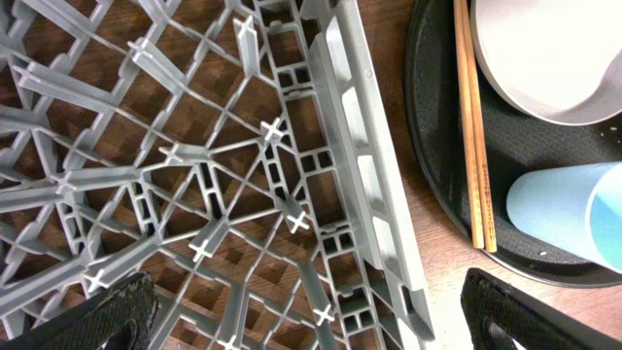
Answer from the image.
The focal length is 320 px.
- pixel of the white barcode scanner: no white barcode scanner in this image
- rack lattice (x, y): (194, 175)
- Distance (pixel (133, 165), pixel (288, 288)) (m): 0.153
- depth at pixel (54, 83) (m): 0.195
